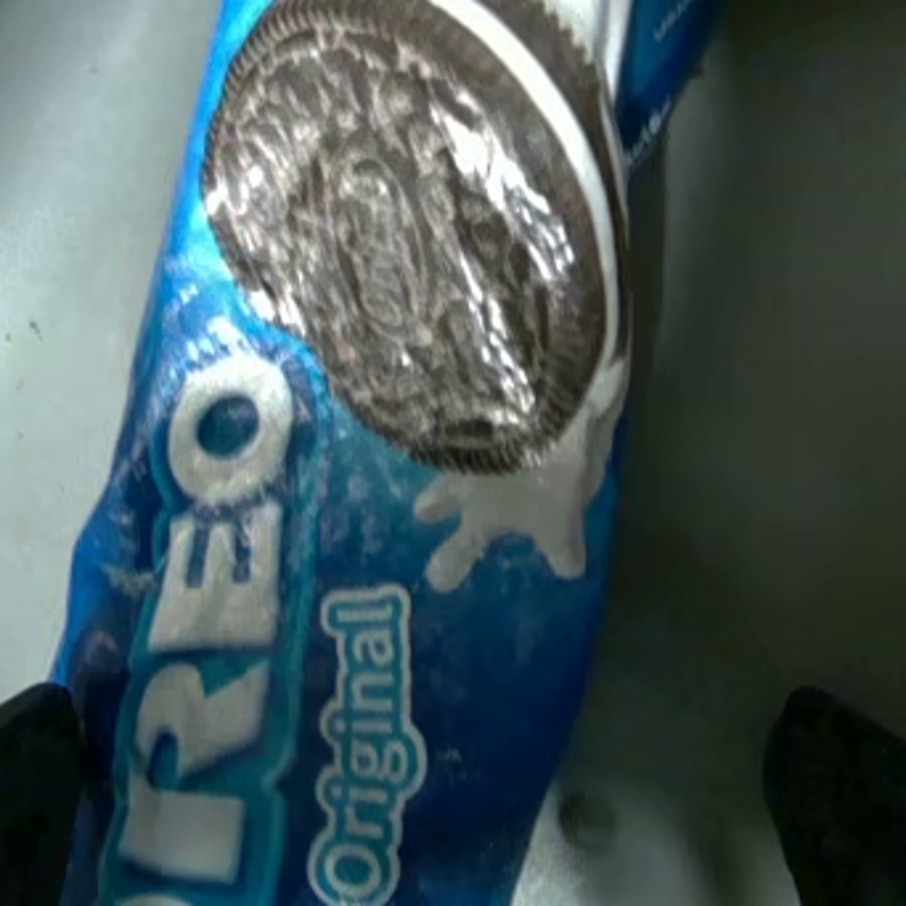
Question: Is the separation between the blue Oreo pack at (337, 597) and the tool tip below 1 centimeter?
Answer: no

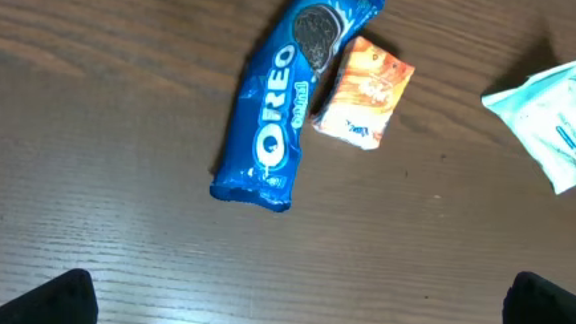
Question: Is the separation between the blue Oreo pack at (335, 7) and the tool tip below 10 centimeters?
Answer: no

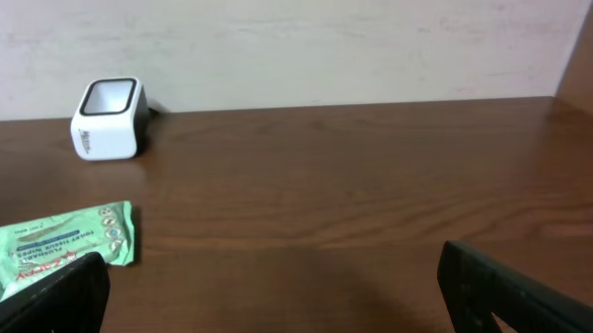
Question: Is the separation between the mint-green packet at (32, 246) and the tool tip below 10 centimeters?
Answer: no

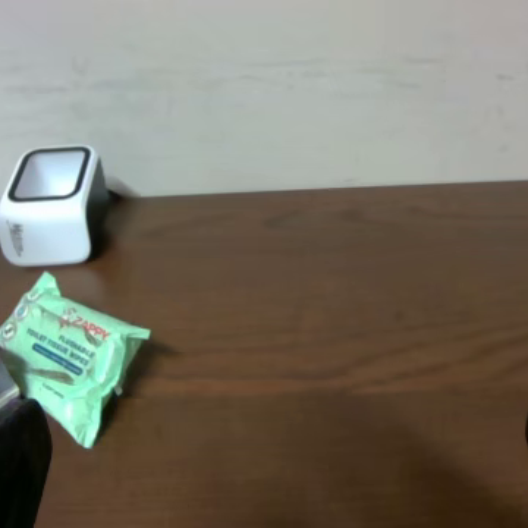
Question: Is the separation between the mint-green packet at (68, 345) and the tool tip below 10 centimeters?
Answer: no

